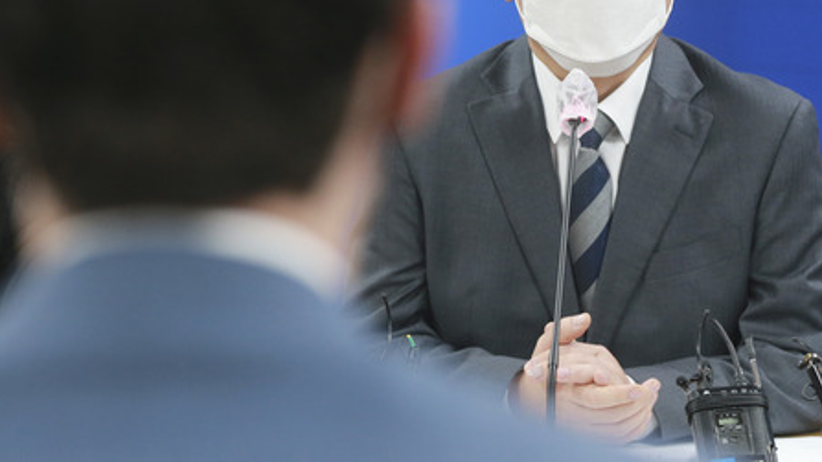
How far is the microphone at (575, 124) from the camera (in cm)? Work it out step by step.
Edge pixels: (564, 78), (553, 418)
Real size parallel to the image plane ≈ 24.9 cm
Size in pixels = sqrt((564 - 553)^2 + (418 - 78)^2) = 340 px
Focal length ≈ 3090 px
Distance from the camera = focal length * real size / size in pixels = 3090 * 24.9 / 340 = 226.3 cm
